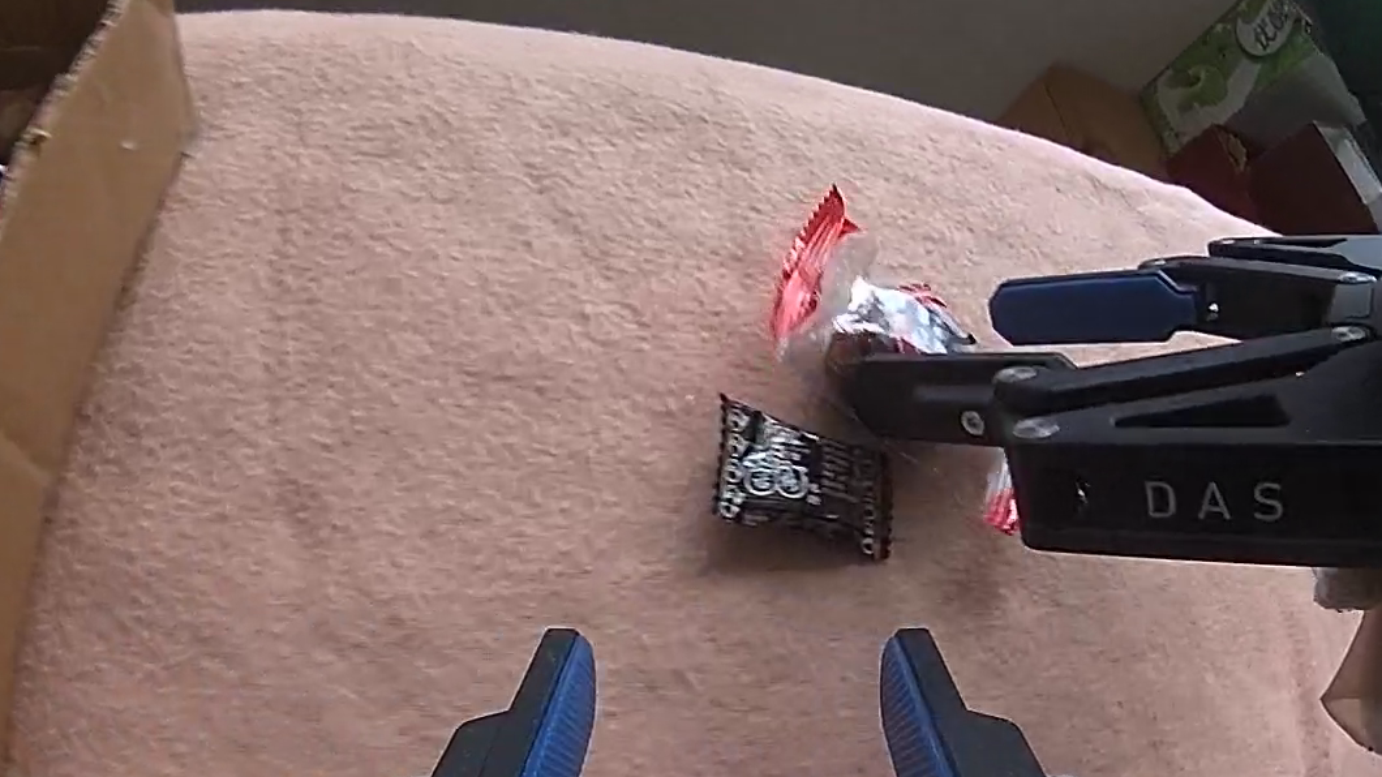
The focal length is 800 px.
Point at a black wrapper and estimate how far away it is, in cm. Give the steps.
Position in the image: (798, 477)
Opposite edges: (791, 528), (816, 434)
Span in pixels = sqrt((816 - 791)^2 + (528 - 434)^2) = 97 px
Actual span: about 2.3 cm
Distance from the camera = focal length * actual span / span in pixels = 800 * 2.3 / 97 = 19.0 cm
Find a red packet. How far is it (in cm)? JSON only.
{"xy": [857, 308], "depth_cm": 18.4}
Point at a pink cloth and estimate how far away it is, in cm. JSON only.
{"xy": [389, 386], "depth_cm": 15.9}
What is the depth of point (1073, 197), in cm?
27.1
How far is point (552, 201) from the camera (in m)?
0.19
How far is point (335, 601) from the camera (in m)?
0.14
